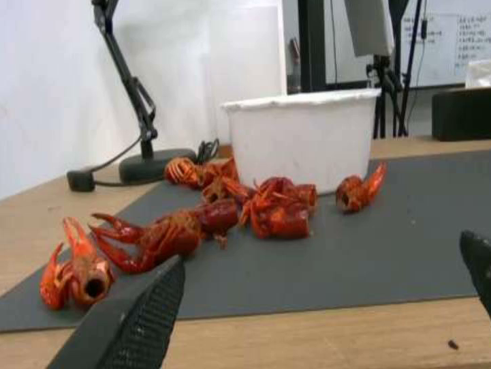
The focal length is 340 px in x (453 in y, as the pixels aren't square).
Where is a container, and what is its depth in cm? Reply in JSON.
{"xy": [309, 138], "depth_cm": 38.5}
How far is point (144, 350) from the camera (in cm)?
9.1
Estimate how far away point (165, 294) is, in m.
0.105
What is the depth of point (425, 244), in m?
0.276
